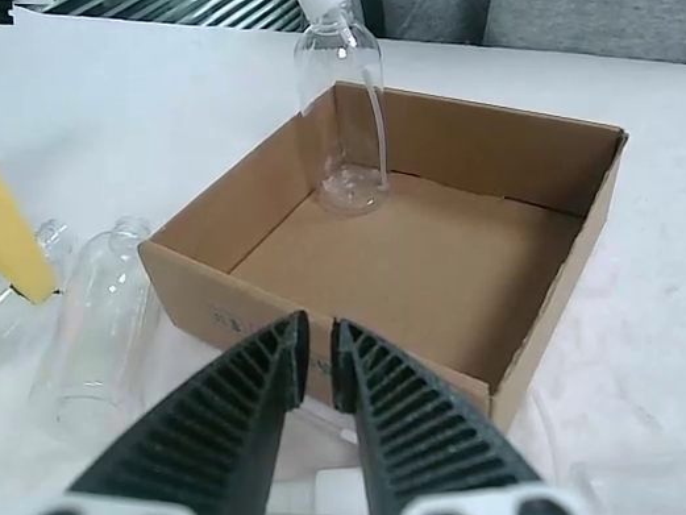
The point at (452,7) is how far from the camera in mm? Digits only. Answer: 464
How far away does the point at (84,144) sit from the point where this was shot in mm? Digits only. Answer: 418
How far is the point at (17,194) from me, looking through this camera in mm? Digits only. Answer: 380
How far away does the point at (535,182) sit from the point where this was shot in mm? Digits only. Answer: 295
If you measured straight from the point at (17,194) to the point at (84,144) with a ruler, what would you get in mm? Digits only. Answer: 60
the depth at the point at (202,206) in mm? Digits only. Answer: 277
